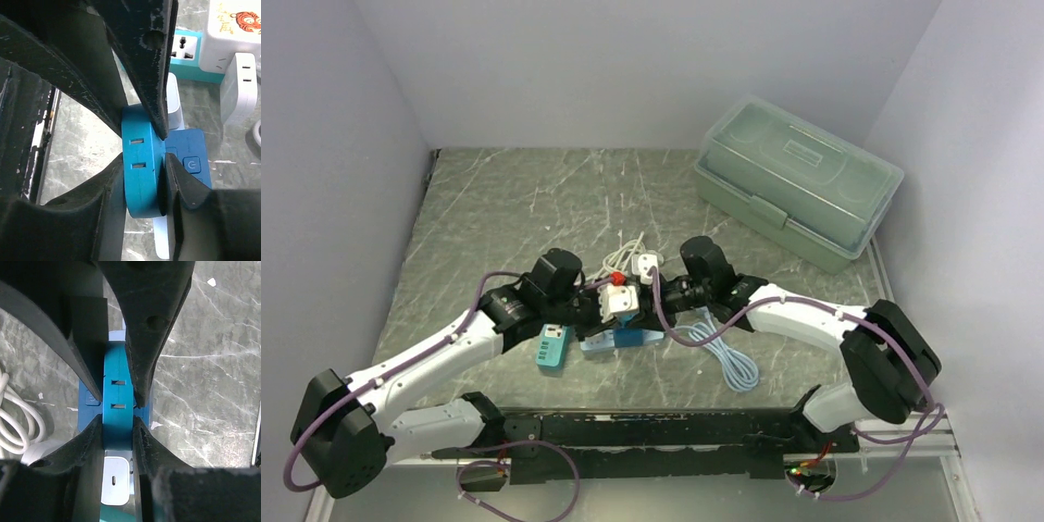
Query: How far away from the viewer does the tiger-printed cube at 237,30 sit?
A) 7.9 inches
B) 16.8 inches
Result: A
Query: How far away does the surface at 41,150 sit from the point where this was shot?
A) 6.8 inches
B) 11.7 inches
Result: B
Query: Could you check if the surface at 147,143 is closer to the camera than 4 inches?
A) Yes
B) No
Result: B
Query: Seen from the camera, which is farther off, the surface at 169,41 or the surface at 13,75?
A) the surface at 169,41
B) the surface at 13,75
Result: B
Query: whether the surface at 250,43 is farther from the viewer than the surface at 241,134
A) No
B) Yes
Result: A
